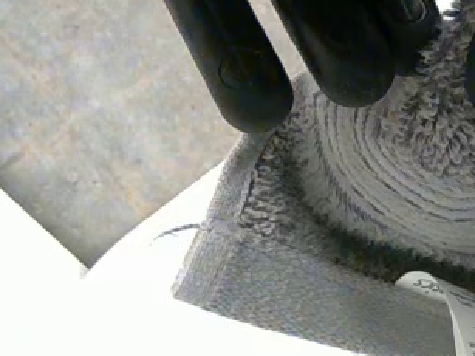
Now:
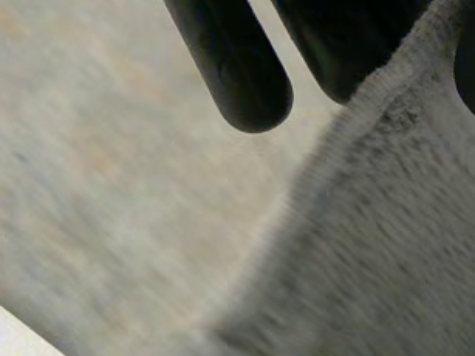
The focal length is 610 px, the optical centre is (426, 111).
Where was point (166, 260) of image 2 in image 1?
out of view
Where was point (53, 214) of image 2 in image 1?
out of view
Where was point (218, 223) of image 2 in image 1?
out of view
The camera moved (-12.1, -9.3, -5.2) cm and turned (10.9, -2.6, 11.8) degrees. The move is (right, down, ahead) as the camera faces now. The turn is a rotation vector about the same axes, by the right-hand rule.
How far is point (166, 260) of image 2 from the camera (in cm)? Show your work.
Match in image 1: out of view, so can't triangulate
Estimated depth ≈ 66.2 cm
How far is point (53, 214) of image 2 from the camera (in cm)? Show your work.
Match in image 1: out of view, so can't triangulate
Estimated depth ≈ 63.8 cm
